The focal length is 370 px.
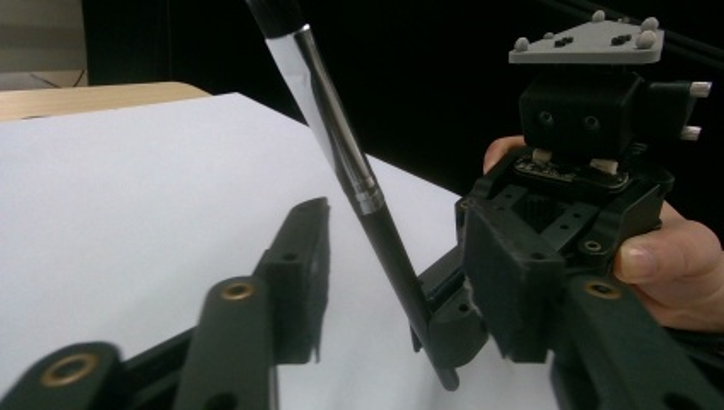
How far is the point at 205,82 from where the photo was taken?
1.303 metres

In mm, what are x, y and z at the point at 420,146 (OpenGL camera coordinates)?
(165, 166, -1047)

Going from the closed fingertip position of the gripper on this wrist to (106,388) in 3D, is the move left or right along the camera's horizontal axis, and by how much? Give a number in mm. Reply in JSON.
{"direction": "left", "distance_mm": 46}

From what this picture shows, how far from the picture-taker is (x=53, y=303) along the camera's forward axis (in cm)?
18.5

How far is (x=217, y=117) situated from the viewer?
45.8cm

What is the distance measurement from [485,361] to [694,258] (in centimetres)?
15.3

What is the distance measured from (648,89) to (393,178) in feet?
1.102

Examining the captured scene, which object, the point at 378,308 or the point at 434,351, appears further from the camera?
the point at 378,308

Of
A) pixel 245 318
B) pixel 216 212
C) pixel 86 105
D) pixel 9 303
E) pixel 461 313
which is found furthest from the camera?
pixel 86 105

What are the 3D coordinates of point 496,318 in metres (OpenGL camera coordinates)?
(0.031, -0.026, -0.086)

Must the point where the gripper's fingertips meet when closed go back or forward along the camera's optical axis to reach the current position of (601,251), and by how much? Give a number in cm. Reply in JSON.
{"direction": "forward", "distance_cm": 2.0}

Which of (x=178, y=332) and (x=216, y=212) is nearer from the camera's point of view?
(x=178, y=332)

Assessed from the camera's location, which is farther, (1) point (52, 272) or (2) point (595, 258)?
(1) point (52, 272)

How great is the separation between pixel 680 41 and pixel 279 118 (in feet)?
2.940

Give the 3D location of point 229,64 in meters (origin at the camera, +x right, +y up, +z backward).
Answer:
(-0.444, 0.470, -1.231)

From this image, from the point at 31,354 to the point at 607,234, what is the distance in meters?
0.246

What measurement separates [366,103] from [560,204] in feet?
3.098

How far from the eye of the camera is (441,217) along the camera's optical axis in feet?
1.416

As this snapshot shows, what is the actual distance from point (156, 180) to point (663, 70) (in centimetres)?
104.5

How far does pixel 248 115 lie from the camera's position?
500 mm

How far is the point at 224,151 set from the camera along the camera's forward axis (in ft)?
1.276

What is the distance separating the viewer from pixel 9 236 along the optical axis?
0.209m

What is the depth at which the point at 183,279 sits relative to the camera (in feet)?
0.744

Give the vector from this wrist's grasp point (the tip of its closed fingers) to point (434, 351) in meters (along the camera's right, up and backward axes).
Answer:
(0.015, -0.042, -0.011)

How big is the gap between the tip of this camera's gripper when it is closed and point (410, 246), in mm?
241

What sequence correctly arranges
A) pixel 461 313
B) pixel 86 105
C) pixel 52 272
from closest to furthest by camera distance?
pixel 461 313
pixel 52 272
pixel 86 105

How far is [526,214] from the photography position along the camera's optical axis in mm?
182
